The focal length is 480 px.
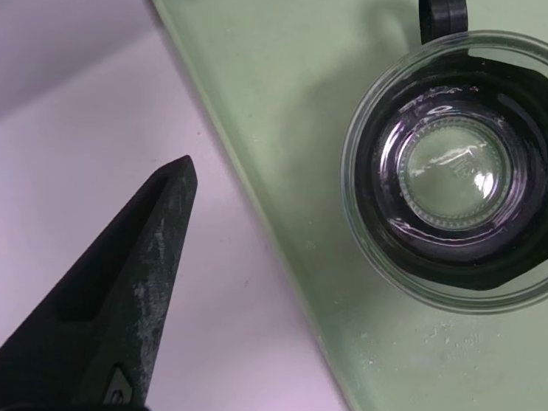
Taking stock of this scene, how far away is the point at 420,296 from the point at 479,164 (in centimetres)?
6.5

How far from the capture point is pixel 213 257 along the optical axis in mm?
194

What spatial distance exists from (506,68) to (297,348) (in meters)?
0.13

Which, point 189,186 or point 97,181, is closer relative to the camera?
point 189,186

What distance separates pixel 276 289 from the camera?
18.9cm

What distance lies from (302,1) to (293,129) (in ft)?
0.16

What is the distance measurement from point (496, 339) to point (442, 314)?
0.072 feet

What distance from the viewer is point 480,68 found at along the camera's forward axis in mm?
137

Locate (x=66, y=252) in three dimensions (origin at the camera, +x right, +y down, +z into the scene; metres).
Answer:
(-0.085, 0.019, 0.209)

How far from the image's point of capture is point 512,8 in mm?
160

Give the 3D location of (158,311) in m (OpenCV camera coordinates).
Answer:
(-0.022, 0.020, 0.095)

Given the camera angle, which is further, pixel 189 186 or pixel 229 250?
pixel 229 250

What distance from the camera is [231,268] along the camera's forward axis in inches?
7.58

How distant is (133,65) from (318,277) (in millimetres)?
112

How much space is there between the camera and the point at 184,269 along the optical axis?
0.646ft

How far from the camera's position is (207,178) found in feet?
0.63

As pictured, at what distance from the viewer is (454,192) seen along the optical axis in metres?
0.17

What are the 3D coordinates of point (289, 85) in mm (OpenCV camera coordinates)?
(6, -45, 181)

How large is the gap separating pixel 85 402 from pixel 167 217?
0.04 meters

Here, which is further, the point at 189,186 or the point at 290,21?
the point at 290,21

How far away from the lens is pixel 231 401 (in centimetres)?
19.6

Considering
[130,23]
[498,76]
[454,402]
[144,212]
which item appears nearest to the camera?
[144,212]

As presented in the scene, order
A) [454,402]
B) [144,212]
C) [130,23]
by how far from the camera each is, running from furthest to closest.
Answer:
[130,23], [454,402], [144,212]
